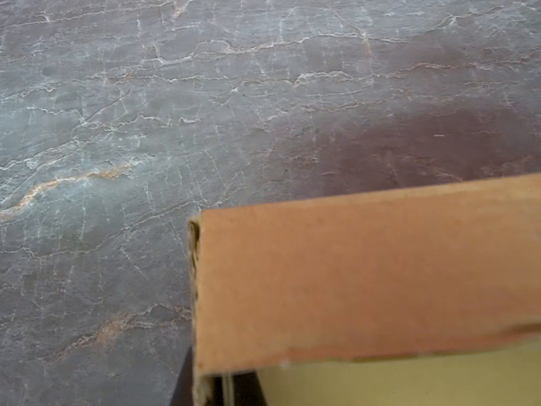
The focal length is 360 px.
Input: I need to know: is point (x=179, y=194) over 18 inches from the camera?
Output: No
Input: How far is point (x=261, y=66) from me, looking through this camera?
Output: 28.2 centimeters
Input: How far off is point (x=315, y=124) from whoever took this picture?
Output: 25.9 centimeters
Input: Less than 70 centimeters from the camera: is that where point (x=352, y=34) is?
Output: Yes
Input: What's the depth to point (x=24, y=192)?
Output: 24.0 centimeters
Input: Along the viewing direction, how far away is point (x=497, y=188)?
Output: 9.0 centimeters
